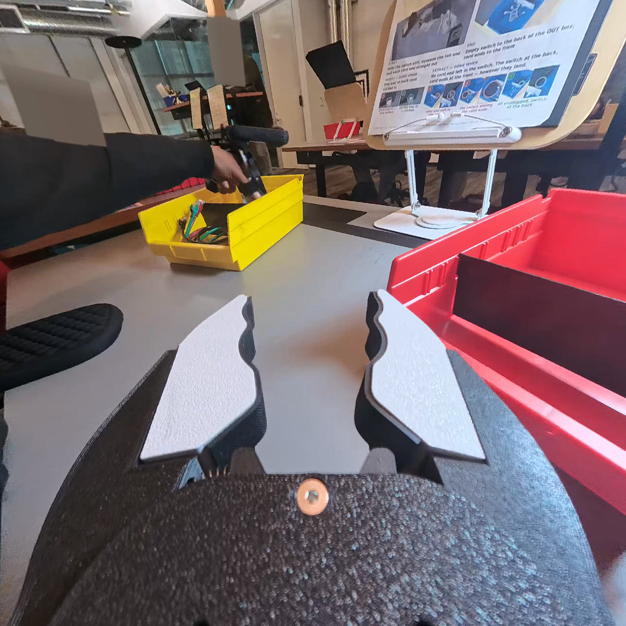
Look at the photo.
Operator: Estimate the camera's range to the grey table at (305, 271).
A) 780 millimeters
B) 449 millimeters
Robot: B
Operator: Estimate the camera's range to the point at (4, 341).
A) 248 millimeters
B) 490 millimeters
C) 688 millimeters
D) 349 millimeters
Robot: D
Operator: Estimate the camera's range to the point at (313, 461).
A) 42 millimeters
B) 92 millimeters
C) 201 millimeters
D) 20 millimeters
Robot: C
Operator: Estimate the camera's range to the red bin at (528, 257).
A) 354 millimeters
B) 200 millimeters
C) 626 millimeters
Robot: A
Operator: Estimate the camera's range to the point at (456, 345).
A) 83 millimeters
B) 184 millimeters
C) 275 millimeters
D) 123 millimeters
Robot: C
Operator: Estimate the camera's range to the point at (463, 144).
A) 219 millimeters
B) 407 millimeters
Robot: B
